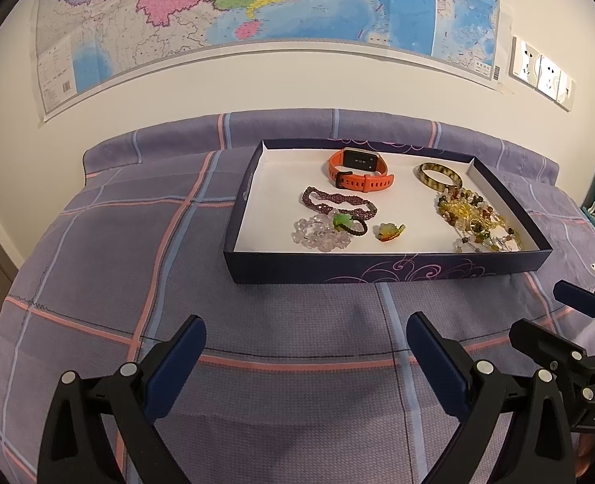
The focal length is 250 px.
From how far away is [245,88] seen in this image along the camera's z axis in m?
0.318

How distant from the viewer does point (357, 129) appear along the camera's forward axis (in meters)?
0.339

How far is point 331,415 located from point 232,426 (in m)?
0.054

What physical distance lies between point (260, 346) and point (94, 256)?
7.41 inches

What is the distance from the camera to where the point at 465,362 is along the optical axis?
0.201ft

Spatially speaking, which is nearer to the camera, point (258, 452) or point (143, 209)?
point (258, 452)

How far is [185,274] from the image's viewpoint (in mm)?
175

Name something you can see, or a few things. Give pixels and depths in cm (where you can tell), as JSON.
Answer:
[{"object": "shallow box", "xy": [385, 267], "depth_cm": 15.7}, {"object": "orange watch", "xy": [359, 171]}]

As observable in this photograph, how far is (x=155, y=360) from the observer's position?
68 millimetres

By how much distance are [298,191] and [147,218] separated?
157 millimetres

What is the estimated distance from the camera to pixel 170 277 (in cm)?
17.2

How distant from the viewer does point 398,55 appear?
0.894 ft

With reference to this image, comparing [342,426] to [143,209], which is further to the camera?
[143,209]

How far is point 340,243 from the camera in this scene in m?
0.190

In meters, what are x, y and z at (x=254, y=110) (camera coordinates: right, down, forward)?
(-0.066, -0.199, 0.338)

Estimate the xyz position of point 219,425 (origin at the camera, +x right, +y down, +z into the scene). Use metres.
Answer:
(-0.043, 0.098, 0.103)

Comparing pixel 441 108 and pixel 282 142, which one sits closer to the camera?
pixel 282 142

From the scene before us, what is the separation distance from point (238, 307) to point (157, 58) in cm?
39.3
